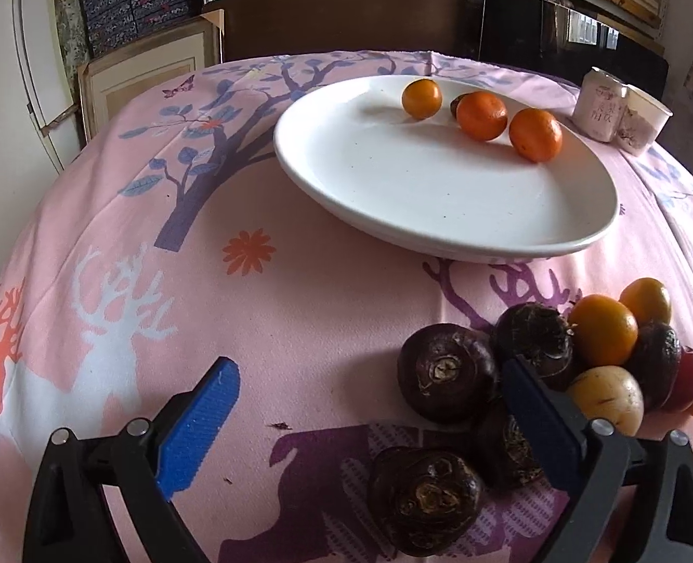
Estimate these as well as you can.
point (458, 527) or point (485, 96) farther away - point (485, 96)
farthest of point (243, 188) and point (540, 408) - point (243, 188)
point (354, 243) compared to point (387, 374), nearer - point (387, 374)
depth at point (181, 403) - 8.0 cm
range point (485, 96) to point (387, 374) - 23.4 cm
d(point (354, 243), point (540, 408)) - 13.0 cm
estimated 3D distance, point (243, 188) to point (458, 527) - 22.8 cm
